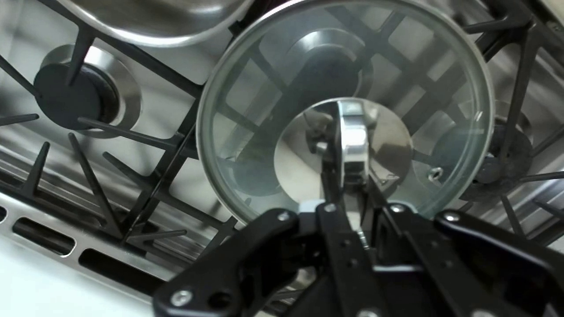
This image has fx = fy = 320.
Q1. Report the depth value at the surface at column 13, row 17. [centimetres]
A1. Approximately 36.6 centimetres

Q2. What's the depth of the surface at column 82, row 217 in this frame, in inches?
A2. Approximately 18.2 inches

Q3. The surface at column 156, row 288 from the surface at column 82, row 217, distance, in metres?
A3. Approximately 0.147 metres

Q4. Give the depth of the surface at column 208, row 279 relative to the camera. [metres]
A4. Approximately 0.089 metres

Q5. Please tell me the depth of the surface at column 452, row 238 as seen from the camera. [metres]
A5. Approximately 0.114 metres

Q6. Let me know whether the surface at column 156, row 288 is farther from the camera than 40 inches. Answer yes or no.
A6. No

